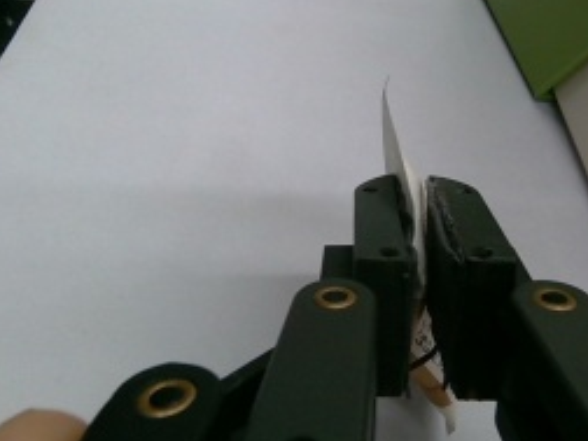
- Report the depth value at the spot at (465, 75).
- About 20.4 centimetres
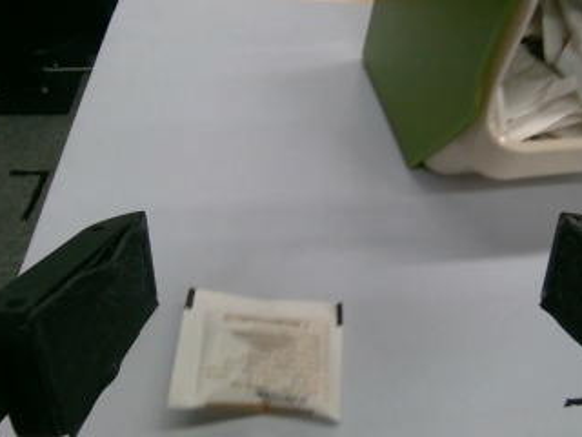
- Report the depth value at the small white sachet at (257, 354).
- About 15.7 centimetres
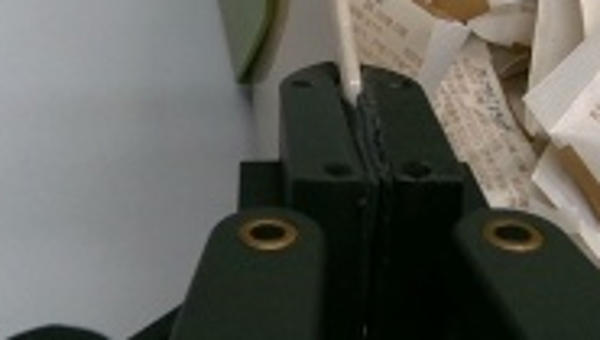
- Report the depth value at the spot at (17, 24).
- About 23.7 centimetres
